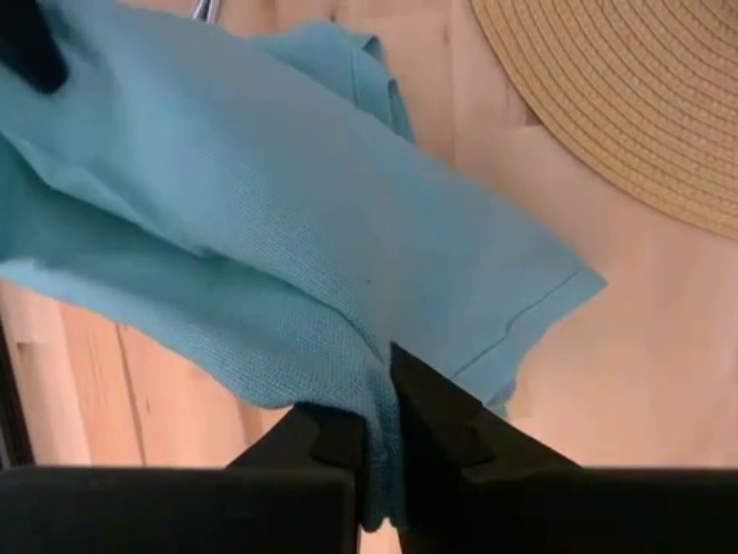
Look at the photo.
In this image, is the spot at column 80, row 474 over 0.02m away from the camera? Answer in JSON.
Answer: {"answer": true}
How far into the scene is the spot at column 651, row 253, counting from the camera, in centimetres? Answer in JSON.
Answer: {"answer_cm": 25}
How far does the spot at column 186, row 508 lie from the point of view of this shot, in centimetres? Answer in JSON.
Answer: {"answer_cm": 3}
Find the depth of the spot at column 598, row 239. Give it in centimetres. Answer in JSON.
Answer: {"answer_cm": 26}
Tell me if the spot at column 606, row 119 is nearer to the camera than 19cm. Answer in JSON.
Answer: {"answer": false}
